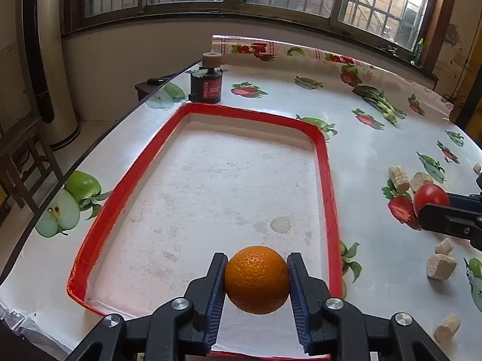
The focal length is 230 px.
**Using top-left origin pixel coordinates, which of the orange at pixel (256,276) or the cork lid has the maximum vertical coordinate?**
The orange.

**If a background remover erased everything farther away than the nearer of the cork lid and the orange at pixel (256,276), would the cork lid survive?**
No.

